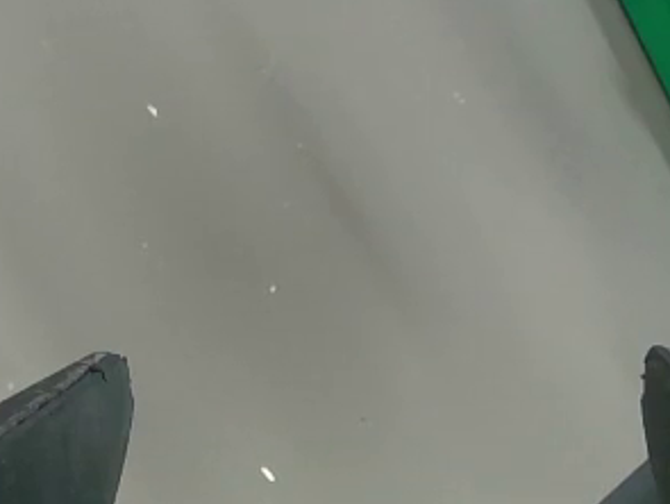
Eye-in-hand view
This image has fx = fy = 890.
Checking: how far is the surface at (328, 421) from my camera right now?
17.4in.
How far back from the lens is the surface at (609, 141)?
22.3in.
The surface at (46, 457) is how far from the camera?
4.5in.
